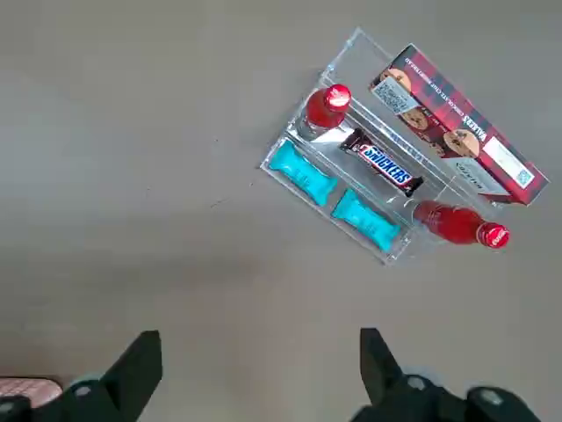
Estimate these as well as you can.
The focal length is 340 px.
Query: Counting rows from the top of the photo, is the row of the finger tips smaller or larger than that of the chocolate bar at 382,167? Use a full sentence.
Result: The row number is larger for the finger tips.
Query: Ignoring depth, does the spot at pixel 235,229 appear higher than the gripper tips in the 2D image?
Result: Yes.
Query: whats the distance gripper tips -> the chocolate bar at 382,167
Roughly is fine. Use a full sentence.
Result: The chocolate bar at 382,167 sits 17 in from the gripper's fingertips.
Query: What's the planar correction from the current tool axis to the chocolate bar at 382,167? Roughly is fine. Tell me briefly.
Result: You'd move 6 in to the right and 3 in up.
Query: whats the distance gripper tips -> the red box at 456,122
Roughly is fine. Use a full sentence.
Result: The red box at 456,122 sits 14 in from the gripper's fingertips.
